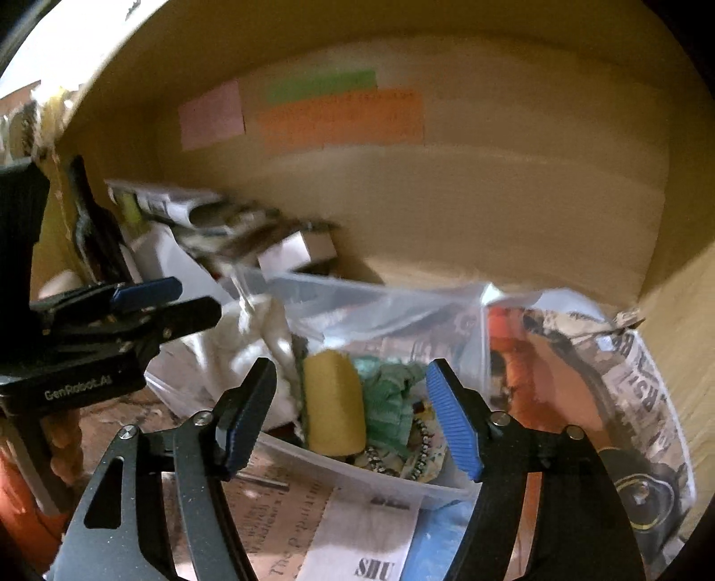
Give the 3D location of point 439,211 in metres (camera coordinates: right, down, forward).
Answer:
(0.100, -0.095, 0.290)

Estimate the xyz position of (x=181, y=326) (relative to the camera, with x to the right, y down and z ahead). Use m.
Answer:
(-0.086, 0.016, 0.120)

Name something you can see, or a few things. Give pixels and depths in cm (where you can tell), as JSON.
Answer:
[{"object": "yellow sponge", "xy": [333, 402], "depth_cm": 15.1}, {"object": "clear plastic bin", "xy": [393, 485]}]

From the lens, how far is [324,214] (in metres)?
0.347

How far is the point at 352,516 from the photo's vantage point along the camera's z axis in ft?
0.477

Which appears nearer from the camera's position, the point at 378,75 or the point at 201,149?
the point at 378,75

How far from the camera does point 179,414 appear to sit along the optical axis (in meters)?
0.214

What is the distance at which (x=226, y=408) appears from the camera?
7.8 centimetres

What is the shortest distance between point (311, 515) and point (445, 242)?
30.2 centimetres

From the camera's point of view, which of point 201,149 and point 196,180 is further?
point 196,180

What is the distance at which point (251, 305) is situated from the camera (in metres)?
0.191

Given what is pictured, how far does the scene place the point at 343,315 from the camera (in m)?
0.299

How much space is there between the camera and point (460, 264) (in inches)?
12.32

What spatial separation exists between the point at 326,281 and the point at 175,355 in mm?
149

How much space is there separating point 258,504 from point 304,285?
213 mm

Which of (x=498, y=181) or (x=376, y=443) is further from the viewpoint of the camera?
(x=498, y=181)

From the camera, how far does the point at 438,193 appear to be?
0.278 m

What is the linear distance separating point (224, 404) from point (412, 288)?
1.010ft
